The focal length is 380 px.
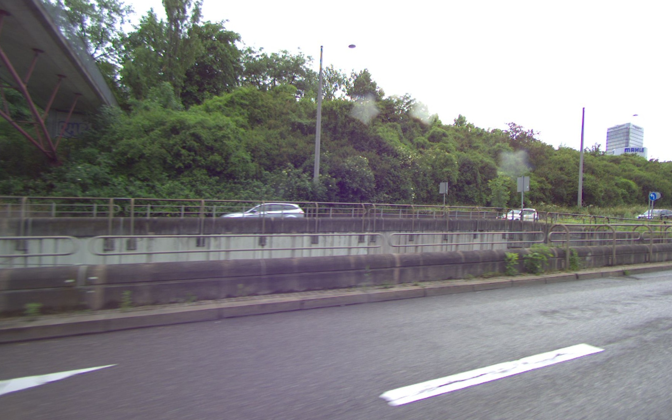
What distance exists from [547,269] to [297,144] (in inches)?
800

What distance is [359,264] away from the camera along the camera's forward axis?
24.1 ft

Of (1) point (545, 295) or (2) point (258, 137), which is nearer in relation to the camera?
(1) point (545, 295)

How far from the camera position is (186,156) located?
74.5ft

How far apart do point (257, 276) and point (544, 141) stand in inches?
2337

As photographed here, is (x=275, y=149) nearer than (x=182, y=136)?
No

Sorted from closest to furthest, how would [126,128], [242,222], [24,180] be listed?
[242,222] < [24,180] < [126,128]

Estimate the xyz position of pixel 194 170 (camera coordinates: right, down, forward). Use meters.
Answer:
(-8.69, -2.32, 23.19)

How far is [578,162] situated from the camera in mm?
40939

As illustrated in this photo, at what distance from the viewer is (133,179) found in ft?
68.9

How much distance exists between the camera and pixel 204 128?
956 inches

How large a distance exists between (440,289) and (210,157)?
19.1 meters

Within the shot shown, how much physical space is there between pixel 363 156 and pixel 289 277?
21937 mm

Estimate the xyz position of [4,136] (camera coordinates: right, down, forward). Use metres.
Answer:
(-17.07, -3.66, 19.57)

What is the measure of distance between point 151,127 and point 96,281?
2087 cm

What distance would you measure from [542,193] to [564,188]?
3575 mm

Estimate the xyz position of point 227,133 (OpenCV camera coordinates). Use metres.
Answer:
(-6.92, -4.69, 24.14)

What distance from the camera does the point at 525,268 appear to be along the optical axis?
31.2ft

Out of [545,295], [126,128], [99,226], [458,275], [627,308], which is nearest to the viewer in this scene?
[627,308]

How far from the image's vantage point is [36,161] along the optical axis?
20998 mm

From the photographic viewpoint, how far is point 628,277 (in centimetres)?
978

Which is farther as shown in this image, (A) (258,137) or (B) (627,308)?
(A) (258,137)

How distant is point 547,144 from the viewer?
182 feet
